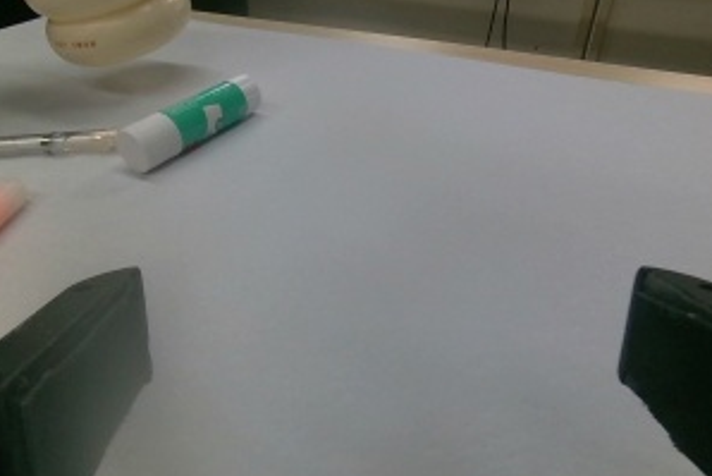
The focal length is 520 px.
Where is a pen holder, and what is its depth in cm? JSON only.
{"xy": [113, 8], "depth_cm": 33.1}
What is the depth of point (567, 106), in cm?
33.1
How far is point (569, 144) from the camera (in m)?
0.292
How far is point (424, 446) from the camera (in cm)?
15.2
